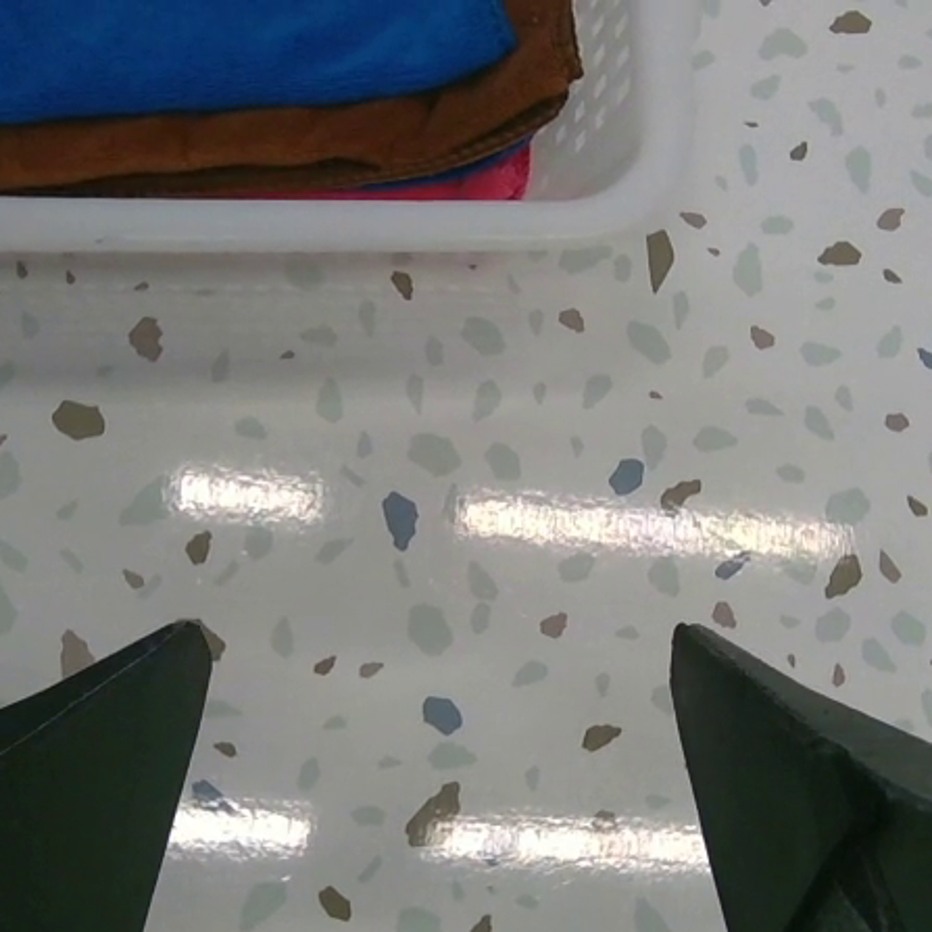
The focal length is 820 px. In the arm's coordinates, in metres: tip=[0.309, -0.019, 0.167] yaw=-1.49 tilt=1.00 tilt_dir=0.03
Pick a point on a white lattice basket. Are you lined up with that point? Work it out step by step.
White lattice basket: pixel (607, 165)
Going straight down, the gripper lands at: (418, 636)
Gap right in the image ~ 0.051 m
Gap up in the image ~ 0.136 m
Image right, in the arm's axes = (cos(yaw), sin(yaw)) = (cos(-1.49), sin(-1.49)) = (0.081, -0.997)
Image up, in the arm's axes = (-sin(yaw), cos(yaw)) = (0.997, 0.081)
Move = gap right * image right + gap up * image up = 0.051 * (0.081, -0.997) + 0.136 * (0.997, 0.081) = (0.140, -0.040) m
Goal = tip + move = (0.309, -0.019) + (0.140, -0.040) = (0.449, -0.059) m
Distance to move = sqrt(0.140**2 + (-0.040)**2) = 0.146 m
Lined up (within 0.02 m)? 0.146 >= 0.02, so no
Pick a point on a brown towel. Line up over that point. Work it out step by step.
Brown towel: pixel (428, 134)
Going straight down, the gripper lands at: (418, 636)
Gap right in the image ~ -0.001 m
Gap up in the image ~ 0.161 m
Image right, in the arm's axes = (cos(yaw), sin(yaw)) = (cos(-1.49), sin(-1.49)) = (0.081, -0.997)
Image up, in the arm's axes = (-sin(yaw), cos(yaw)) = (0.997, 0.081)
Move = gap right * image right + gap up * image up = -0.001 * (0.081, -0.997) + 0.161 * (0.997, 0.081) = (0.160, 0.014) m
Goal = tip + move = (0.309, -0.019) + (0.160, 0.014) = (0.469, -0.005) m
Distance to move = sqrt(0.160**2 + 0.014**2) = 0.161 m
Already lined up (within 0.02 m)? 0.161 >= 0.02, so no
